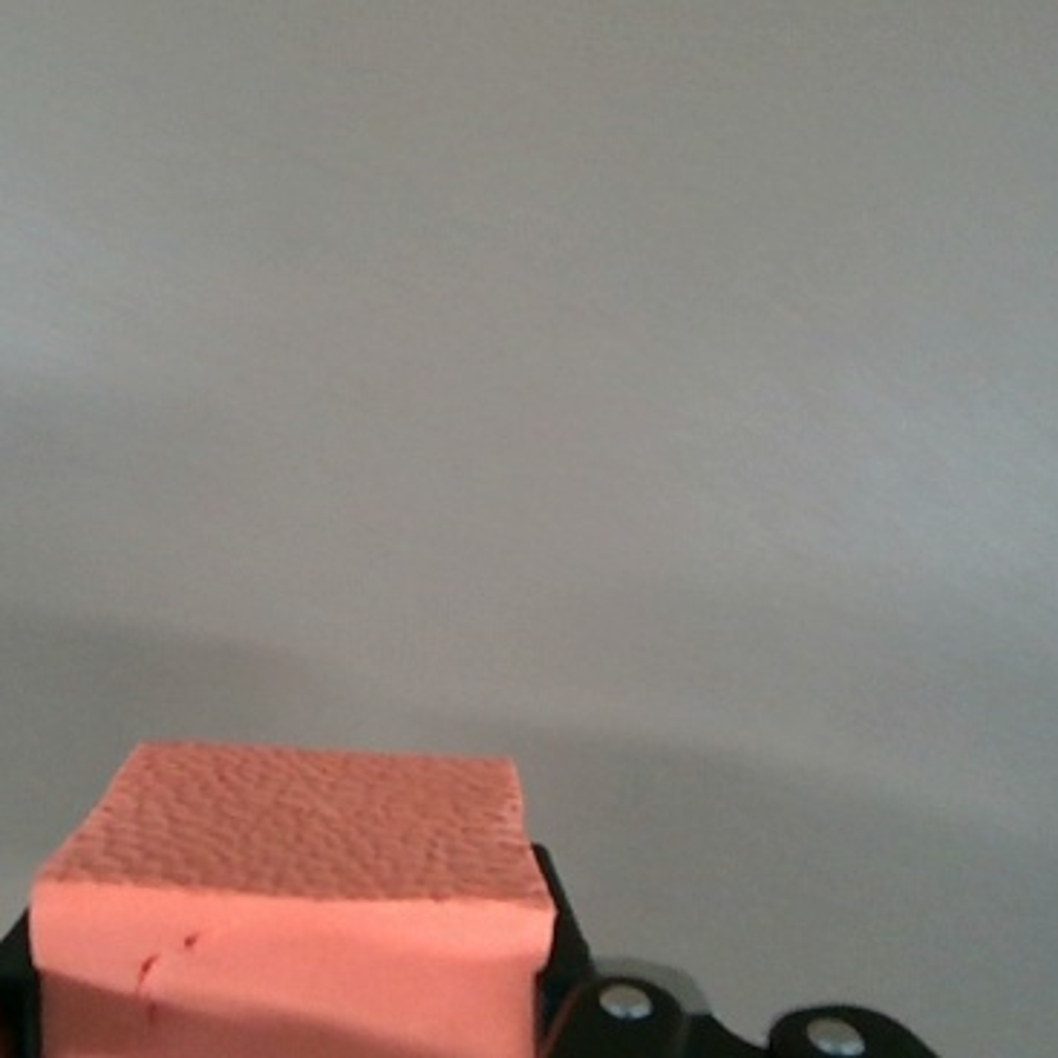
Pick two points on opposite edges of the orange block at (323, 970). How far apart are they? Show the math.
True size ≈ 5.4 cm
Opposite edges: (41, 970), (537, 970)
Size in the image = 537 - 41 = 496 px
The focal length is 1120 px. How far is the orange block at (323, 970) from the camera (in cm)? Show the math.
Distance = focal length · true size / size in the image = 1120 · 5.4 / 496 = 12.2 cm
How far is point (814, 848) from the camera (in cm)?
27.3
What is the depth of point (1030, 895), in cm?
26.9
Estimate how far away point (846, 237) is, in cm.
26.4
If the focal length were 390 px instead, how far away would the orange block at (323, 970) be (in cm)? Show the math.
Distance = focal length · true size / size in the image = 390 · 5.4 / 496 = 4.2 cm
